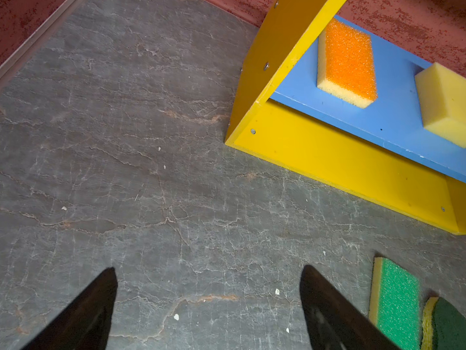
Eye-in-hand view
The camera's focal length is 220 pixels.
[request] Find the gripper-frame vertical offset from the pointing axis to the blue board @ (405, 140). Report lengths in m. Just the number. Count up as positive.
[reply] -0.024
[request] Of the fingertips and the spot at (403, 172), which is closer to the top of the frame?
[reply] the spot at (403, 172)
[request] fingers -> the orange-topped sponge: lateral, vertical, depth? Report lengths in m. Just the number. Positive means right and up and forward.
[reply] 0.167, 0.045, 0.208
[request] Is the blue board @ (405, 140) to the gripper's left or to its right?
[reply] right
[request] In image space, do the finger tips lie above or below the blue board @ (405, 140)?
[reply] below
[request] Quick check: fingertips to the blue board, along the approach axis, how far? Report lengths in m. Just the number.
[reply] 0.196
